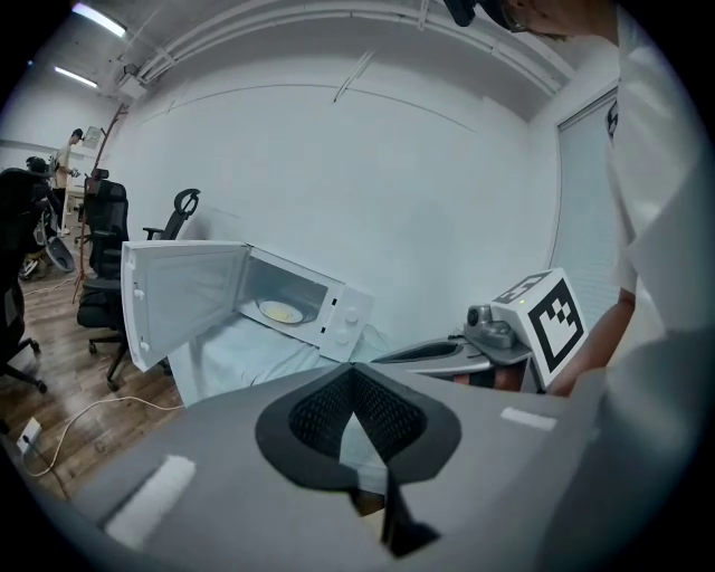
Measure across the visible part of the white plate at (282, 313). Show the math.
Real size ≈ 15.9 cm
Edge pixels: (258, 305), (302, 319)
Apparent size = √((302 - 258)² + (319 - 305)²) = 46 px
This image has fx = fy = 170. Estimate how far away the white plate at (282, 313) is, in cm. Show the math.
Distance = focal length × real size / apparent size = 170 × 15.9 / 46 = 58.8 cm
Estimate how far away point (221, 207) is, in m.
0.880
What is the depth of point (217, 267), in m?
0.352
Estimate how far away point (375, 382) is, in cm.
8.2
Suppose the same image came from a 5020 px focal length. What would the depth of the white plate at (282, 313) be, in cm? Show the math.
Distance = focal length × real size / apparent size = 5020 × 15.9 / 46 = 1735.2 cm
